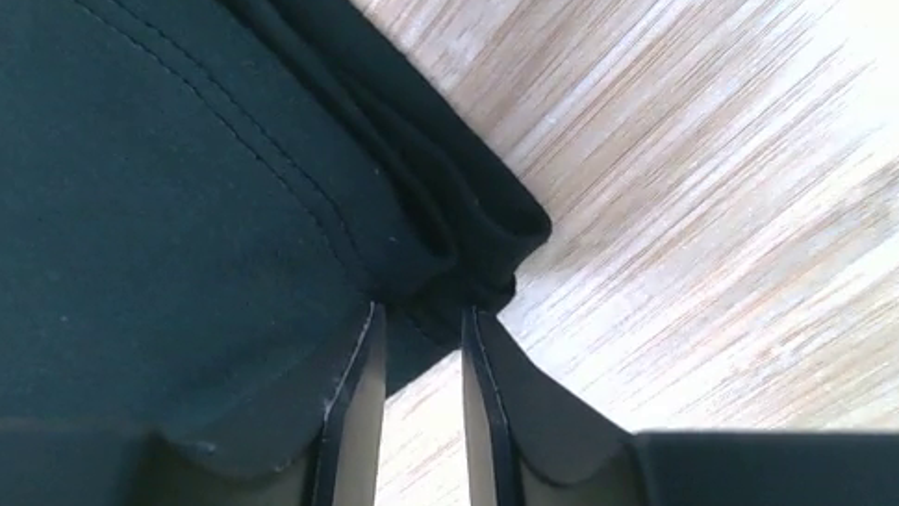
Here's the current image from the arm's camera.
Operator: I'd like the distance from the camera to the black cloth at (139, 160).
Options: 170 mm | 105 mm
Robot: 170 mm
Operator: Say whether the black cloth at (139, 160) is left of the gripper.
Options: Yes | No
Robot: Yes
